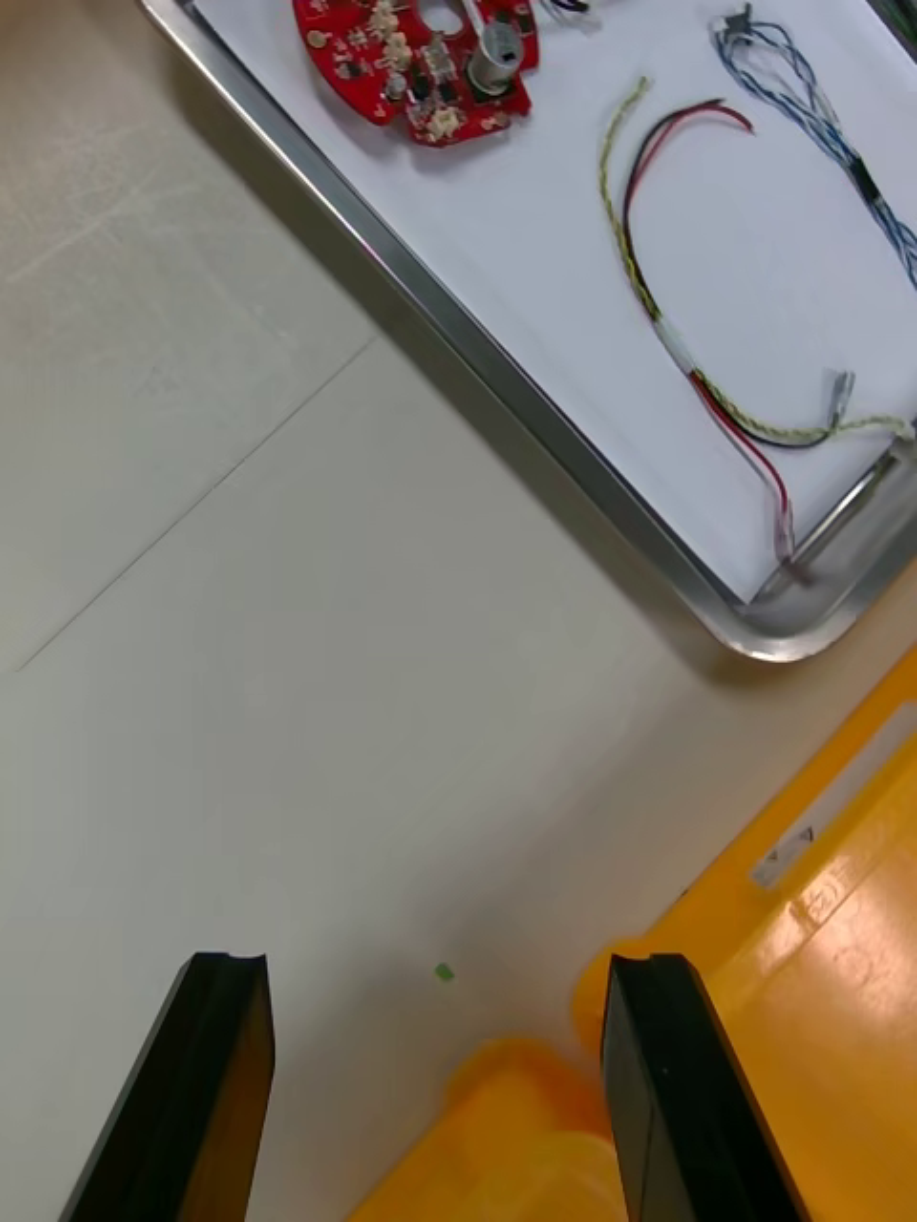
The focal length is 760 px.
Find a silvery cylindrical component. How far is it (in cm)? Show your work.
Pixel: (497, 52)
Edge pixels: (476, 49), (518, 67)
Apparent size = √((518 - 476)² + (67 - 49)²) = 46 px
Actual size ≈ 1.6 cm
Depth = focal length · actual size / apparent size = 760 · 1.6 / 46 = 26.4 cm
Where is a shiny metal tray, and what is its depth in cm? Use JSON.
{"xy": [874, 531], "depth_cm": 30.5}
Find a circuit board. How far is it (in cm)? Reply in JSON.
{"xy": [383, 62], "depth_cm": 26.1}
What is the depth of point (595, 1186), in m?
0.23
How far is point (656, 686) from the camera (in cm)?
30.0
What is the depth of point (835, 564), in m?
0.30
